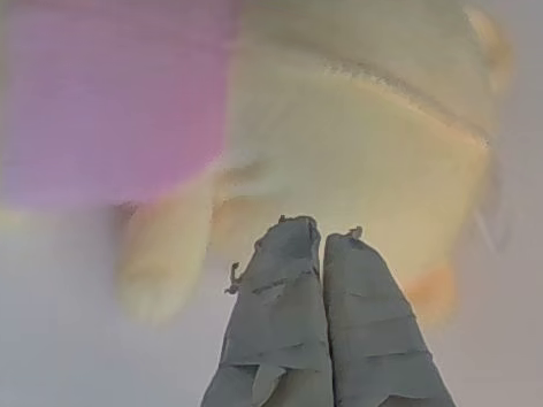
Query: Relative to the camera, is the spot at pixel (x=207, y=147) nearer than the spot at pixel (x=140, y=375)?
Result: yes
Query: For this image, determine the depth of the spot at pixel (x=327, y=138). Give it in millimetres. Tell me briefly.
Result: Its depth is about 227 millimeters.
Query: Between the spot at pixel (x=213, y=292) and the spot at pixel (x=327, y=138), what's the distance, in millimetres? Tell me briefly.
Result: Roughly 79 millimeters.
Query: I'd like to know the distance between the spot at pixel (x=207, y=147) and the spot at pixel (x=52, y=283). Give it in millimetres. Tell me briefly.
Result: Around 81 millimeters.
